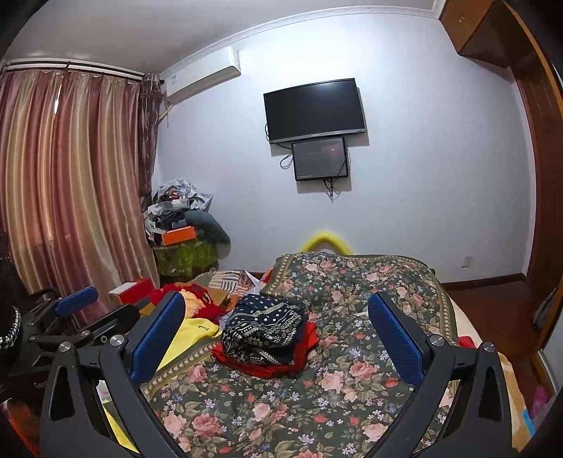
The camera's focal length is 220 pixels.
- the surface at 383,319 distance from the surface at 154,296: 0.84 m
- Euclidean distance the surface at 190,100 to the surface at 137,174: 0.92 m
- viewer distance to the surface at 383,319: 0.11 m
